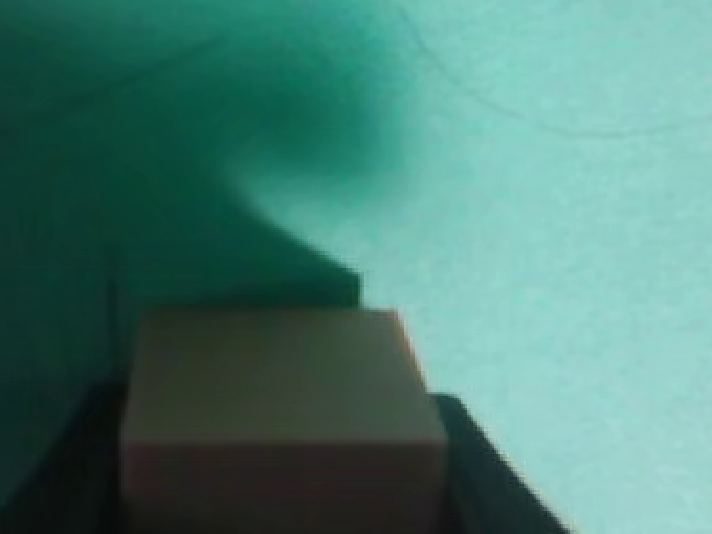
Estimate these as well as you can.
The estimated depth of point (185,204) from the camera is 118 mm.
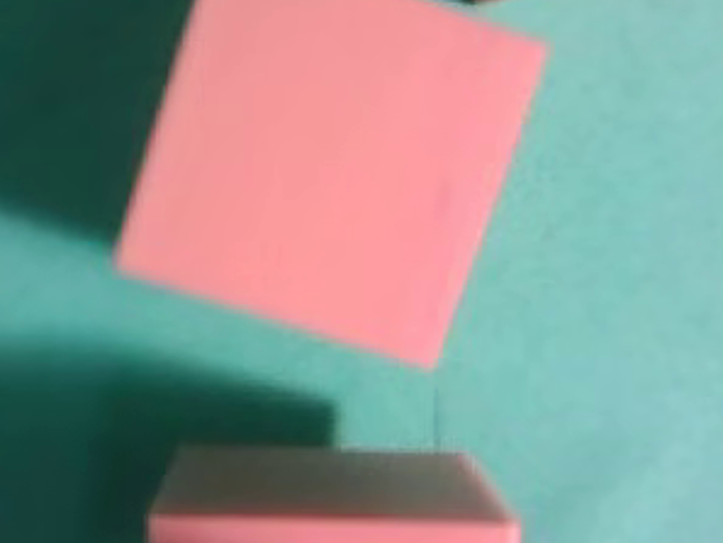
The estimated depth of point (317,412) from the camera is 134 mm.
